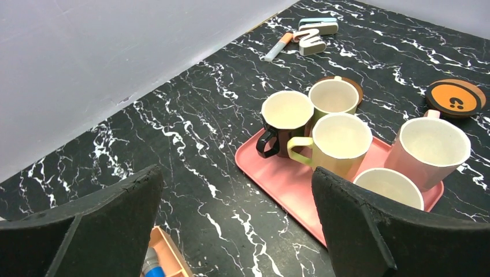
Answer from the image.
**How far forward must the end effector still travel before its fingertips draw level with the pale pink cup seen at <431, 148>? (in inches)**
about 5 in

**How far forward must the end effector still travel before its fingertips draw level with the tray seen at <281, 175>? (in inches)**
about 6 in

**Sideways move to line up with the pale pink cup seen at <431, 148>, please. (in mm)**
right 278 mm

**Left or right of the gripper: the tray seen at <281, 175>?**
right

